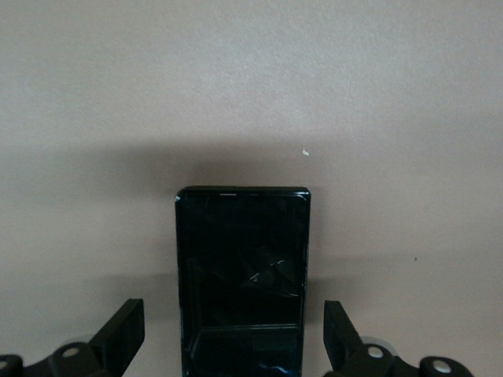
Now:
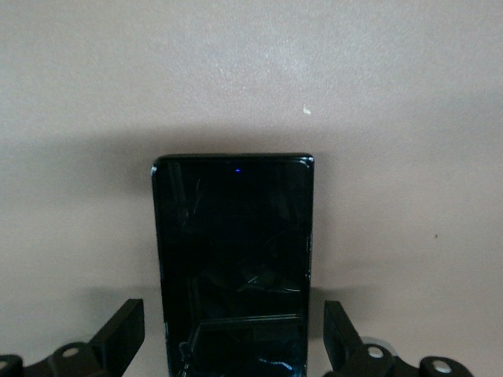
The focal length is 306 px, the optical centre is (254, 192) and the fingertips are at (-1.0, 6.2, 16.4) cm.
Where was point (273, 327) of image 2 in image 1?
[272, 337]
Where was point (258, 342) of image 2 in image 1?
[258, 350]
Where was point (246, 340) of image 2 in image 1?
[245, 348]
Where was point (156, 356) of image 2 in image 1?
[172, 343]
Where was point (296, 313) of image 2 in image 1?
[295, 323]
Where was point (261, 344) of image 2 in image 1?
[260, 352]
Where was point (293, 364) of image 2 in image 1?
[289, 368]
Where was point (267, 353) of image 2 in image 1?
[266, 357]
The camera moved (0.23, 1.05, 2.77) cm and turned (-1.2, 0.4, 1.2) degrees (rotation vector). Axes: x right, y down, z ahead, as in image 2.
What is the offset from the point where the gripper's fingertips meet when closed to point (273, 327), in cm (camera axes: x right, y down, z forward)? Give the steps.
Same point in image 1: (272, 337)
Lens distortion: small
With the camera's turn undone = (272, 337) rotated by (1.2, -0.4, -1.2) degrees = (273, 329)
Shift in y = 329 - 327 = 2 px, too small to triangulate
Depth by eye: about 14.6 cm
Right of the camera = (x - centre x) * depth / focal length = (273 - 254) * 14.6 / 306 = 0.9 cm
Down from the camera = (y - centre y) * depth / focal length = (327 - 192) * 14.6 / 306 = 6.4 cm
Offset = (right, down, depth) - fingertips = (0.9, 6.4, 14.6) - (-1.0, 6.2, 16.4) = (1.9, 0.2, -1.8) cm
Is that point where the fingertips would close? yes
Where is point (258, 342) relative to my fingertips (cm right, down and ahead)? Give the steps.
Same point in image 1: (258, 350)
Lens distortion: small
With the camera's turn undone = (258, 350) rotated by (1.2, -0.4, -1.2) degrees = (259, 342)
Shift in x = 259 - 258 = 1 px, too small to triangulate
Depth by eye: about 14.7 cm
Right of the camera = (x - centre x) * depth / focal length = (258 - 254) * 14.7 / 306 = 0.2 cm
Down from the camera = (y - centre y) * depth / focal length = (342 - 192) * 14.7 / 306 = 7.2 cm
Offset = (right, down, depth) - fingertips = (0.2, 7.2, 14.7) - (-1.0, 6.2, 16.4) = (1.2, 1.0, -1.7) cm
Is that point where the fingertips would close? yes
